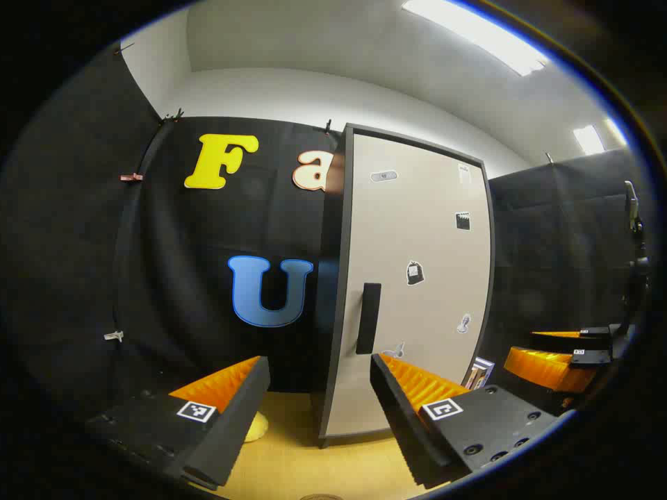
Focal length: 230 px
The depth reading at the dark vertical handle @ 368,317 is 34.8cm.
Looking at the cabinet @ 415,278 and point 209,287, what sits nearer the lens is the cabinet @ 415,278.
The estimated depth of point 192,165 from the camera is 70.0cm.
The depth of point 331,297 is 42.6cm.
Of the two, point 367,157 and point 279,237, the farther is point 279,237.
